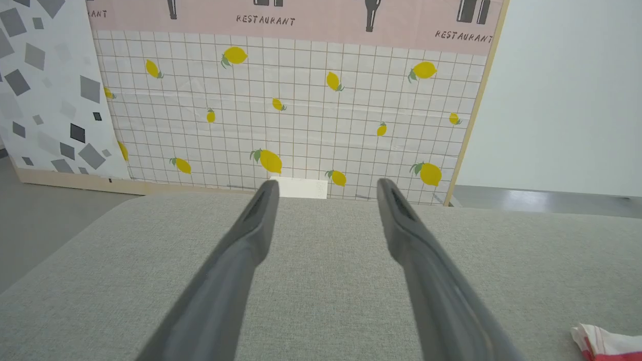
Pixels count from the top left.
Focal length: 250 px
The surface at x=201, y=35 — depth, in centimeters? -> 72.5 centimeters
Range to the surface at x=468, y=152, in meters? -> 1.047 meters
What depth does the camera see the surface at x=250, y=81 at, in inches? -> 30.9 inches
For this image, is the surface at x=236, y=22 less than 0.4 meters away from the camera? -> no
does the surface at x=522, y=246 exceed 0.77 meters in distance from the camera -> no
